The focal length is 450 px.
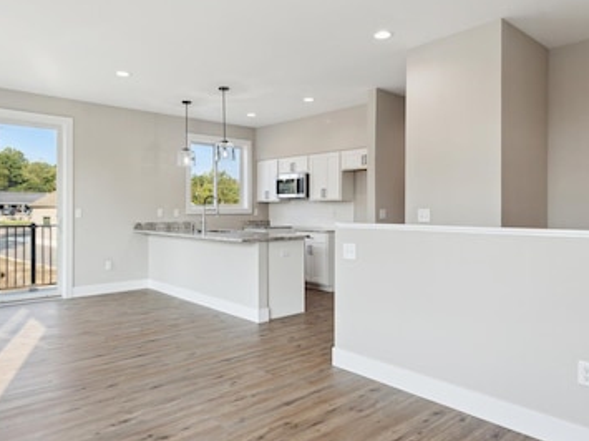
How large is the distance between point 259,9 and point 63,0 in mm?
1400

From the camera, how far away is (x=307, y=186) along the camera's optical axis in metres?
7.15

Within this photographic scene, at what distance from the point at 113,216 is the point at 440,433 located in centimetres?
536

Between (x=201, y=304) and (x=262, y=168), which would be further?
(x=262, y=168)

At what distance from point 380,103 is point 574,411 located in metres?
4.13

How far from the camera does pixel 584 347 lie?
2.37 m

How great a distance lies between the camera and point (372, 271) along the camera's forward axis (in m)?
3.33

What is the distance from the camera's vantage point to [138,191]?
6.71m

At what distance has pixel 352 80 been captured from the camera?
532 cm

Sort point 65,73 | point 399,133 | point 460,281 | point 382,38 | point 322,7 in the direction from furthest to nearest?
1. point 399,133
2. point 65,73
3. point 382,38
4. point 322,7
5. point 460,281

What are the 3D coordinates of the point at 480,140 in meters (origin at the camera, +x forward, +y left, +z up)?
(3.74, -1.47, 0.63)

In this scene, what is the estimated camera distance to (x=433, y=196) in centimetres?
403

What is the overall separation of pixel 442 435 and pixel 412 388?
1.85 feet

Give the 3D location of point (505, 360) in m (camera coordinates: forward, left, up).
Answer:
(2.65, -1.21, -0.81)

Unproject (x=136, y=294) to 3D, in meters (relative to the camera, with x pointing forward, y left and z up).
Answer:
(6.34, 2.26, -1.06)

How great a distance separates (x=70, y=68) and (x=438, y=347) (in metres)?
4.44

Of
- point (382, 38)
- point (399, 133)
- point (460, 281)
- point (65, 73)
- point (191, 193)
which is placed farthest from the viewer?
point (191, 193)

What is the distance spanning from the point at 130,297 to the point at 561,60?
558cm

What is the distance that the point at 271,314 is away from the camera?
5.02 metres

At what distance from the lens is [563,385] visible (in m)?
2.43

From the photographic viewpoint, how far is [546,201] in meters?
4.26

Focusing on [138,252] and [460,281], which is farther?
[138,252]

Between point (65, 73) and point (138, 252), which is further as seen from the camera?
point (138, 252)
